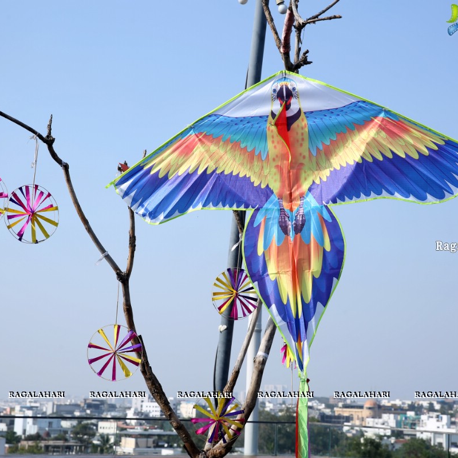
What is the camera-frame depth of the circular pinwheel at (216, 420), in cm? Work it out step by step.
Opposite edges: (190, 420), (239, 420)
Physical size across the line of sight ~ 29.2 cm
Size in pixels = 239 - 190 = 49 px
Focal length ~ 660 px
Distance = focal length * physical size / size in pixels = 660 * 29.2 / 49 = 393.3 cm
